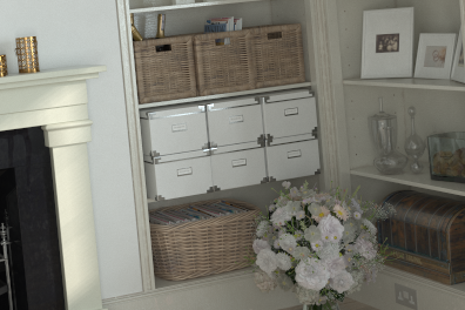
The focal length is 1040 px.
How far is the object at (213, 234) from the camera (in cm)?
473.5
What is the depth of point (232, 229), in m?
4.72
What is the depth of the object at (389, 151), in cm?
452.2
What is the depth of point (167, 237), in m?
4.62
